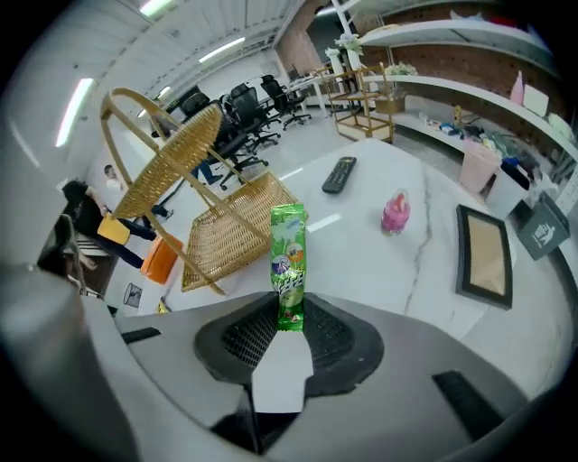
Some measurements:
I need to know which is nearer the camera, pixel <261, 151> or pixel <214, 244>. Pixel <214, 244> is nearer.
Okay, pixel <227, 121> versus pixel <340, 162>: which one's closer to the camera? Pixel <340, 162>, it seems.
What is the true 3D distance from pixel <274, 161> to pixel <364, 236>? ~160.8 cm
camera to pixel <364, 236> distance pls The depth is 19.8 cm.
distance from camera to pixel <402, 271>? Looks like 14.8 cm.
